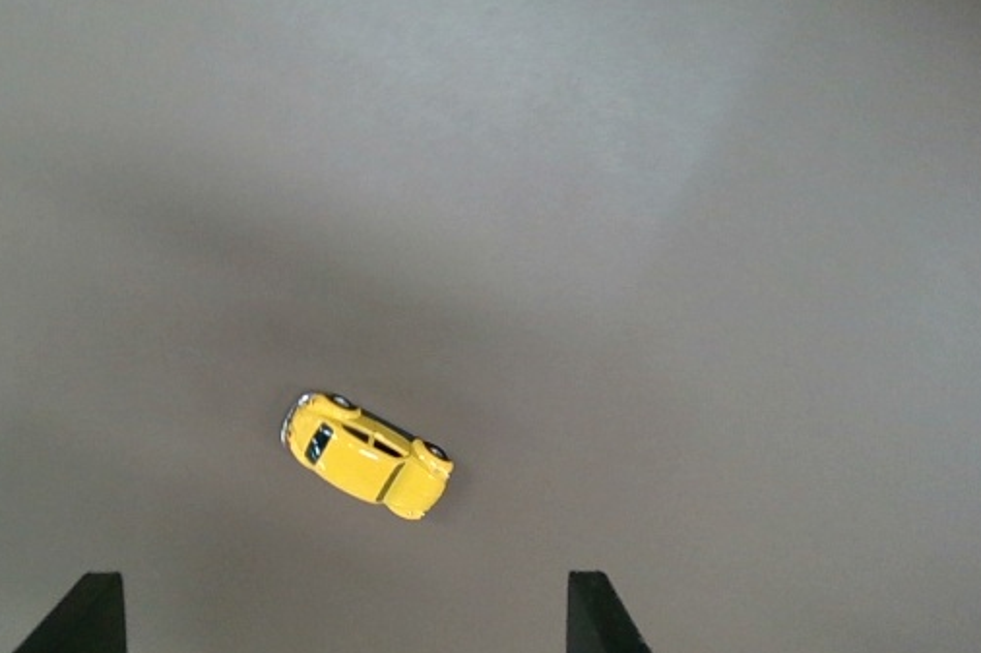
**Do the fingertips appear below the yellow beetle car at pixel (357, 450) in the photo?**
Yes.

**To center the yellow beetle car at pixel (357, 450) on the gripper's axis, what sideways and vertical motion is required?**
It's 1.3 cm left and 5.1 cm down.

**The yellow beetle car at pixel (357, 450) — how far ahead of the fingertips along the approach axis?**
Around 28.1 cm forward.

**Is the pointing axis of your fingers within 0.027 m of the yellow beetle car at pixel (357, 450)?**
no

